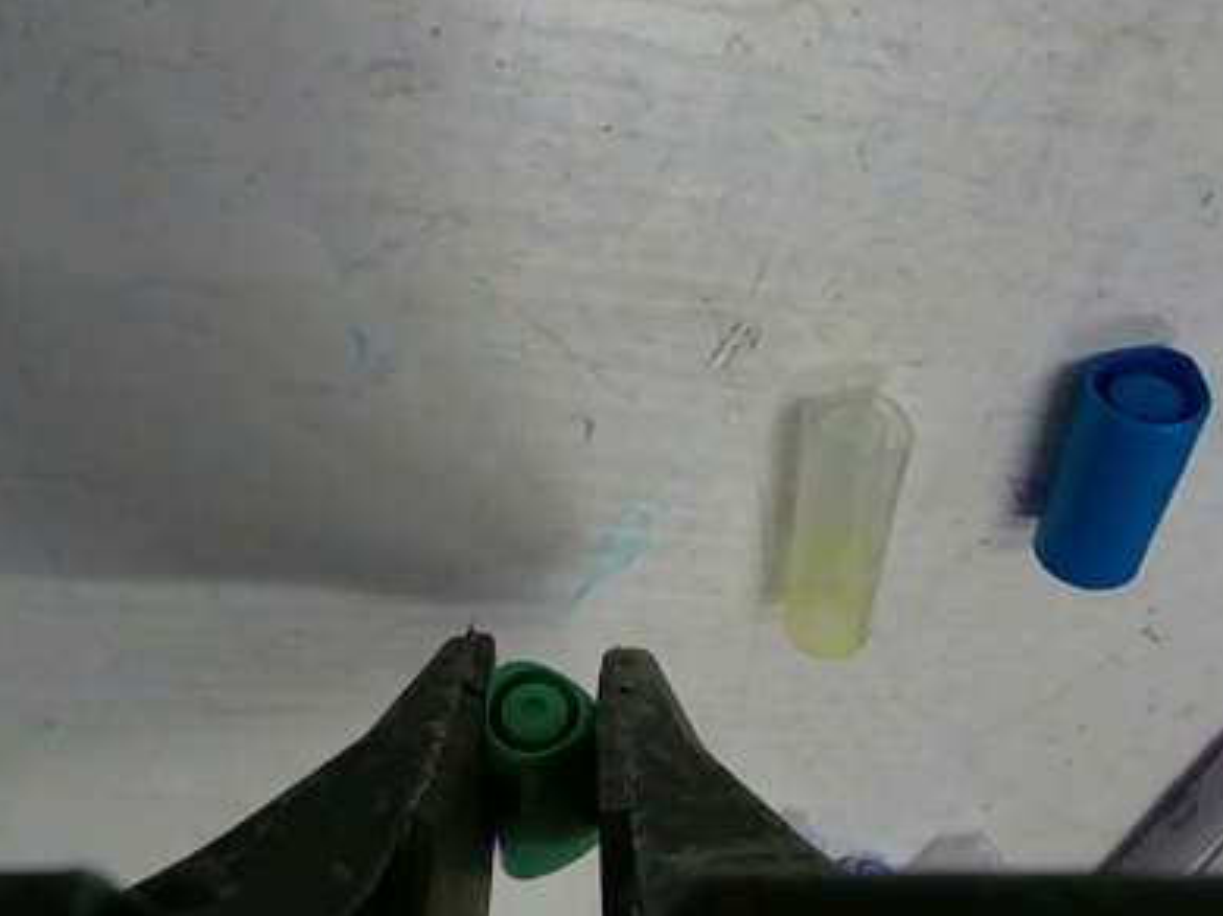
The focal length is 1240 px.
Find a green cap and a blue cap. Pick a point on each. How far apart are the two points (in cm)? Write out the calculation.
Green cap: at (540, 710), depth ≈ 13.6 cm
Blue cap: at (1146, 399), depth ≈ 15.2 cm
Difference across the image ≈ 8.3 cm
Depth difference = 15.2 - 13.6 = 1.6 cm
Distance = √(difference across the image² + depth difference²) = √(8.3² + 1.6²) = 8.5 cm
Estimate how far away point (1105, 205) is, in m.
0.138
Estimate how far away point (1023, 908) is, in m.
0.034
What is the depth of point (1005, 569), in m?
0.184
